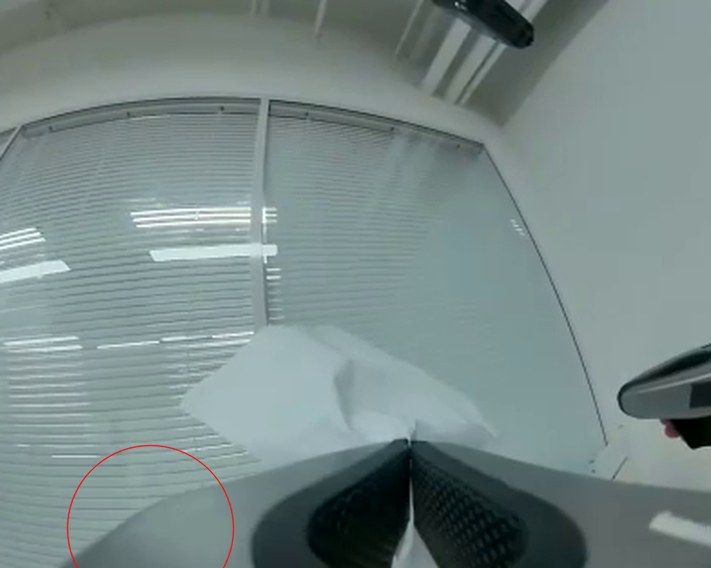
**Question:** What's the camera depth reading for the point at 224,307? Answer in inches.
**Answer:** 24.5

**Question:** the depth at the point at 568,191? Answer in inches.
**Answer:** 41.4

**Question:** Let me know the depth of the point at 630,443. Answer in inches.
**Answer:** 25.2

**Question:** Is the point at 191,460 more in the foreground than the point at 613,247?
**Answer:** yep

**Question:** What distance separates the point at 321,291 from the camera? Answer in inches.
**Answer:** 27.9

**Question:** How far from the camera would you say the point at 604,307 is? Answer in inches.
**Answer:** 33.5

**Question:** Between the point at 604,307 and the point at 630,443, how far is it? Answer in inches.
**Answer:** 23.8

